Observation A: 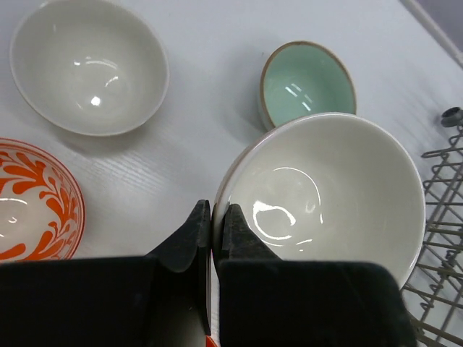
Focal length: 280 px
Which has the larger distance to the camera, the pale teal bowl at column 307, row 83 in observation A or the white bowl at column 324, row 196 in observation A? pale teal bowl
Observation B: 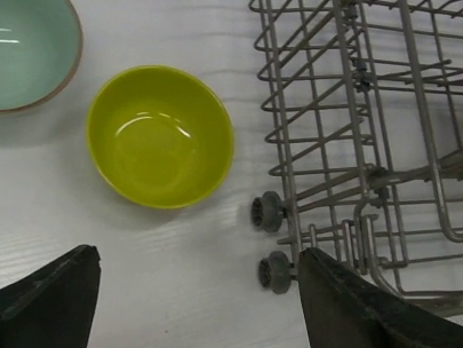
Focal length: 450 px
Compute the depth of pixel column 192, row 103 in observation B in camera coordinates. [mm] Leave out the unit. 372
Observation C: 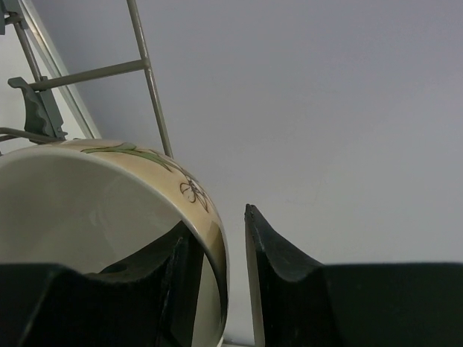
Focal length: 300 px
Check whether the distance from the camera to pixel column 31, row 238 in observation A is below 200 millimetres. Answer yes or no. no
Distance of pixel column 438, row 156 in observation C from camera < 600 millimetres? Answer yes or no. yes
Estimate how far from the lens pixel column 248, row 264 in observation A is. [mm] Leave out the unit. 35
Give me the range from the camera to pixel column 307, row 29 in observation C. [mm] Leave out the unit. 263
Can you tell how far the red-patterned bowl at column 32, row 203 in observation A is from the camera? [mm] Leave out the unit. 240
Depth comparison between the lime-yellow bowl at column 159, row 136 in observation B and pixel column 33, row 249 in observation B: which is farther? lime-yellow bowl at column 159, row 136 in observation B
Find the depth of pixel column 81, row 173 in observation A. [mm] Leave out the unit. 267
